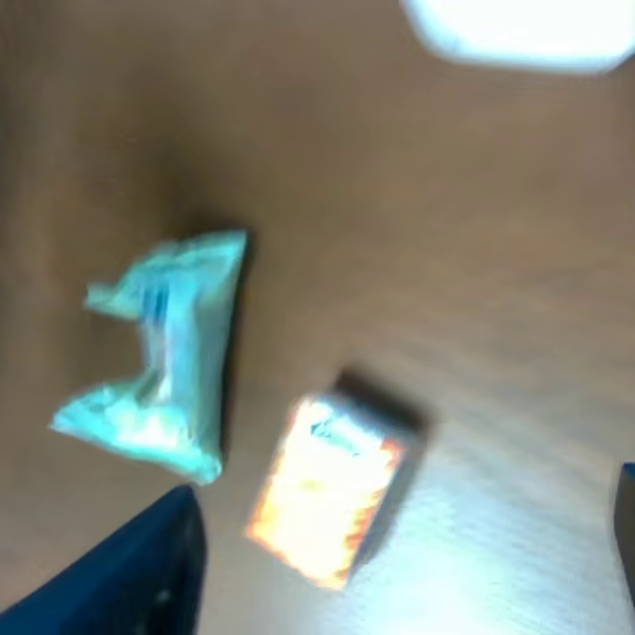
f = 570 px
If this photo were rotated a quarter turn counterclockwise, would the teal pack at (149, 415) end up below or above the orange pack at (341, 455)?
Answer: below
To make the orange pack at (341, 455)'s bounding box enclose the teal pack at (149, 415) as well, do you extend it on the right or left side?
Answer: left
